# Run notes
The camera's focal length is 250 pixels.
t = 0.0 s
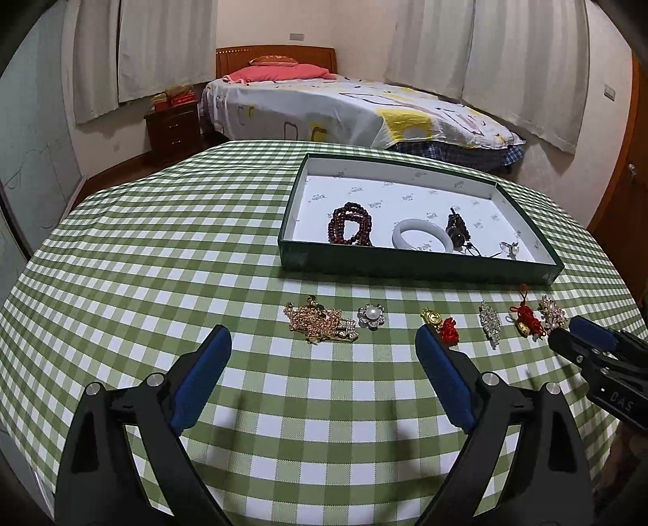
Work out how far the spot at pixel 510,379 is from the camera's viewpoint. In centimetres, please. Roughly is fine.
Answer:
14 cm
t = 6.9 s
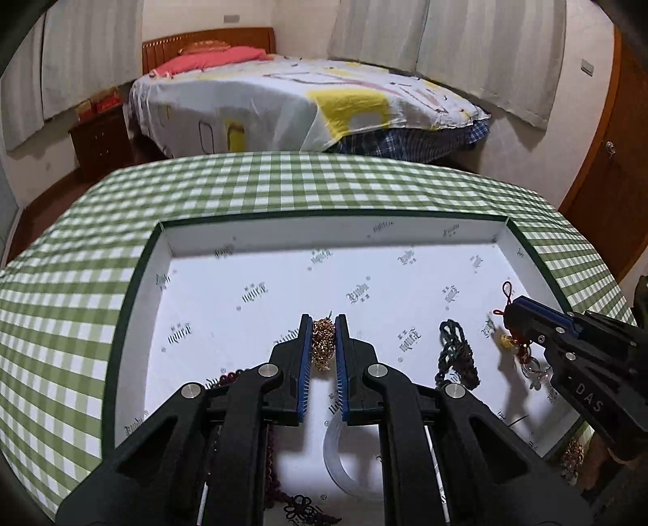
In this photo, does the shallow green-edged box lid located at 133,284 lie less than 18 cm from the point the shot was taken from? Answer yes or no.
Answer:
yes
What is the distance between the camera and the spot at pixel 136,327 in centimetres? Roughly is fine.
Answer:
12 cm
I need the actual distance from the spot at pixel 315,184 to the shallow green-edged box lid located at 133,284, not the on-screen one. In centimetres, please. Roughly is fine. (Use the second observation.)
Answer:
24 cm
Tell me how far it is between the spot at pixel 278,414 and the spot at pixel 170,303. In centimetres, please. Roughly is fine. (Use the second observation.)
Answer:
13 cm
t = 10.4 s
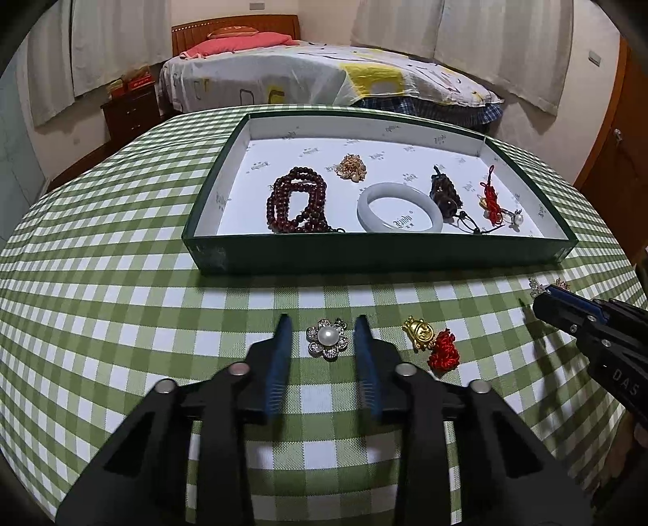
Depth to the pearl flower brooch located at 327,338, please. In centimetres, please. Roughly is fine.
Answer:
12 cm
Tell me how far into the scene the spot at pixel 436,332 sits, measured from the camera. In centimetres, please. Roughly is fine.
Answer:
13 cm
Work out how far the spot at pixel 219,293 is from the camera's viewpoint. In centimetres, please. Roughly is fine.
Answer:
14 cm
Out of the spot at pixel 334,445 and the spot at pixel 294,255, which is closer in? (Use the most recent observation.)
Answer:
the spot at pixel 334,445
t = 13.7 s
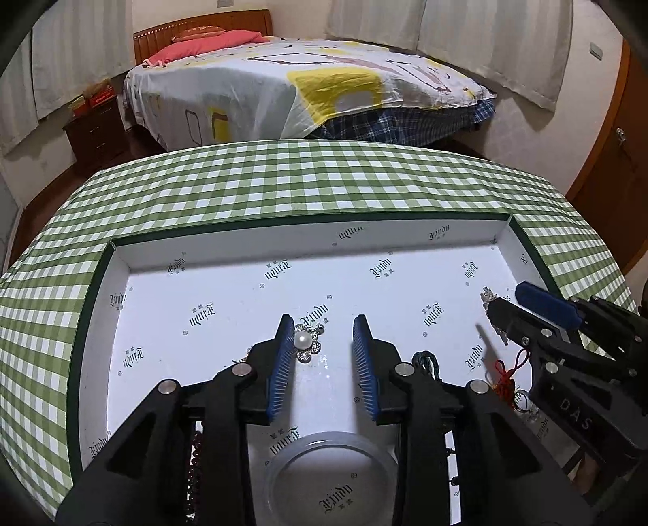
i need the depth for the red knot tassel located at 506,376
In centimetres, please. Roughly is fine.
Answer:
12 cm
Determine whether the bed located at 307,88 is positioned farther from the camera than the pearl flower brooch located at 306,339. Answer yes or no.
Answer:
yes
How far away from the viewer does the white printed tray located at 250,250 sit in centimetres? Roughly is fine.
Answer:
17 cm
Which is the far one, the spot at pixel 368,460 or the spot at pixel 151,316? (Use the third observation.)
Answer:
the spot at pixel 151,316
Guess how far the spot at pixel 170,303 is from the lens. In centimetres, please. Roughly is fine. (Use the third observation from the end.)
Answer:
15 cm
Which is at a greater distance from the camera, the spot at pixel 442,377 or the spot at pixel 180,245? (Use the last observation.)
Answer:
the spot at pixel 180,245
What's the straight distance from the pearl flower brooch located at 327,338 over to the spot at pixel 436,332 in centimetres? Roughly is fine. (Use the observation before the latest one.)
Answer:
6 cm
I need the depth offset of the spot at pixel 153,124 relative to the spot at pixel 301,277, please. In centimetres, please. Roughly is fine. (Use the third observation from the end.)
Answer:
78 cm
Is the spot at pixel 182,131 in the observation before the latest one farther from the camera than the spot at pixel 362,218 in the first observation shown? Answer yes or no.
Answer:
yes
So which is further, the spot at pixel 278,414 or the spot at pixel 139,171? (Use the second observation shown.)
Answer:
the spot at pixel 139,171
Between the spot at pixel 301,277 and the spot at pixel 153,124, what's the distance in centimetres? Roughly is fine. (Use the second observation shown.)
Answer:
142 cm
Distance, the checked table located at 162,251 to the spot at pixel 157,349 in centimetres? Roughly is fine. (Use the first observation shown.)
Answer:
12 cm
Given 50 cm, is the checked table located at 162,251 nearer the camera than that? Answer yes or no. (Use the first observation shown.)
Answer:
yes
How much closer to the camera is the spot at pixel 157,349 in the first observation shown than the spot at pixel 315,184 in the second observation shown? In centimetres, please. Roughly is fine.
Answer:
15 cm
